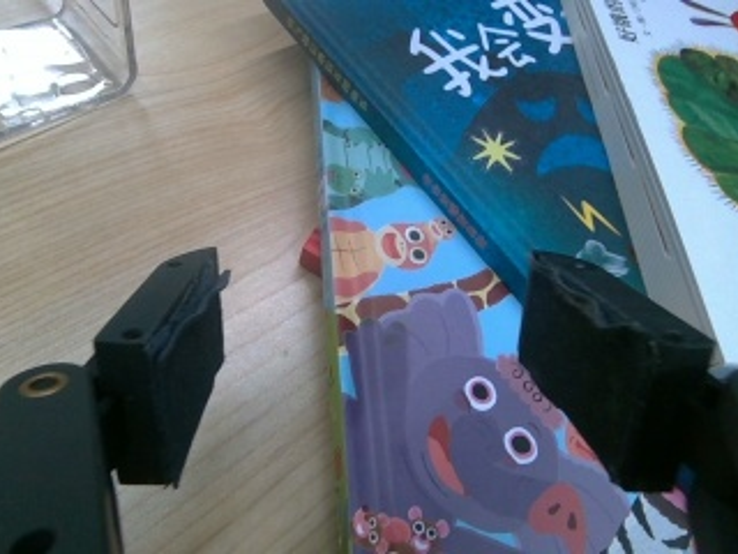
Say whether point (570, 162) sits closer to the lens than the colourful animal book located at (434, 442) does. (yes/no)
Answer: No
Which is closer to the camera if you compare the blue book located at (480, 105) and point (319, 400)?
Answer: point (319, 400)
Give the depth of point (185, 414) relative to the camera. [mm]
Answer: 77
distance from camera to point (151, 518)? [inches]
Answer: 4.6
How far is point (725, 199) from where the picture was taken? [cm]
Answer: 15.9
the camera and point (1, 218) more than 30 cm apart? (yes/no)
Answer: No
